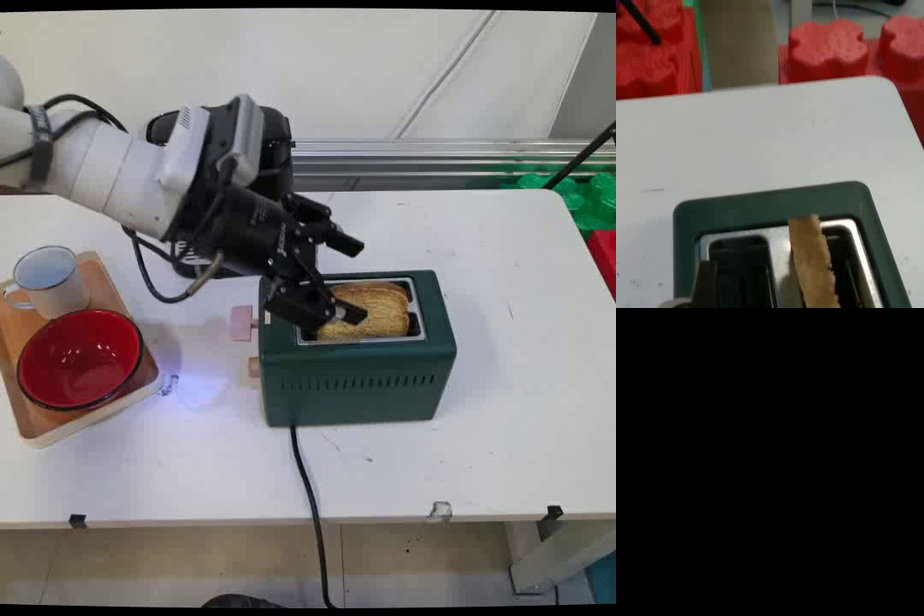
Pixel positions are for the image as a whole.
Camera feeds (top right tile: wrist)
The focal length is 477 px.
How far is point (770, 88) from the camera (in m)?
0.654
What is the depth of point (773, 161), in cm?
56.3
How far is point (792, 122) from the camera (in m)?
0.604
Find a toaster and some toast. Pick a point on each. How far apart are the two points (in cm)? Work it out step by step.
Toaster: at (718, 215), depth ≈ 30.2 cm
Toast: at (819, 286), depth ≈ 20.4 cm
Offset in the image plane ≈ 5.2 cm
Depth offset = 30.2 - 20.4 = 9.8 cm
Distance = √(offset in the image plane² + depth offset²) = √(5.2² + 9.8²) = 11.1 cm
